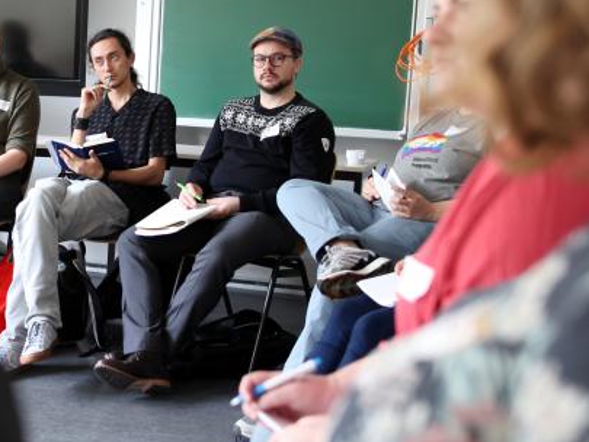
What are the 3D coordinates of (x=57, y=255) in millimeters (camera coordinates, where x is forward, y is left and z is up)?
(3846, 897, -131)

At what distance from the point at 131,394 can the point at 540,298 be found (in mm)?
2976

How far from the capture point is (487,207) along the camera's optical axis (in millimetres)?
1379

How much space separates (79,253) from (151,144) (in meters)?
0.55

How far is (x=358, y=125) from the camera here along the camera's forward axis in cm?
523

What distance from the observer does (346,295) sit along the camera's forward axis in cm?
291

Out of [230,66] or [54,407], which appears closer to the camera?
[54,407]

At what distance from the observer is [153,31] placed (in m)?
5.36

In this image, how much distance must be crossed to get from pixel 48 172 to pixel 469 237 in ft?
14.5

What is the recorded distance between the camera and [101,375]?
3.44 metres

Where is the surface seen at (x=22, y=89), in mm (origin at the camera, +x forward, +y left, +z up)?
(4384, 1181, 577)

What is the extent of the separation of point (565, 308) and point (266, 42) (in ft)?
11.5

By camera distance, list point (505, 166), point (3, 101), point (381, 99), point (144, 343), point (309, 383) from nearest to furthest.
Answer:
1. point (505, 166)
2. point (309, 383)
3. point (144, 343)
4. point (3, 101)
5. point (381, 99)

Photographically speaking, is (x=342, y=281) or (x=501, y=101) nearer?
(x=501, y=101)

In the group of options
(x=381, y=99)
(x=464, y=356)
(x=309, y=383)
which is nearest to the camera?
(x=464, y=356)

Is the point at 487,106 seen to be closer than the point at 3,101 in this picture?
Yes

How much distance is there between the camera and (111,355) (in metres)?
3.52

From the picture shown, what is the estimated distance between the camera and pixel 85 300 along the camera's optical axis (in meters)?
4.15

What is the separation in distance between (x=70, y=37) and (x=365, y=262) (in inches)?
111

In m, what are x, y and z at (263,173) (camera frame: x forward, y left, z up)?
(3.98, 0.12, 0.18)

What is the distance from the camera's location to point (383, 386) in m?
0.67

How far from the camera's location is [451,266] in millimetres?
1402

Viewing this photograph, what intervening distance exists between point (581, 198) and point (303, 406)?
1.43 ft
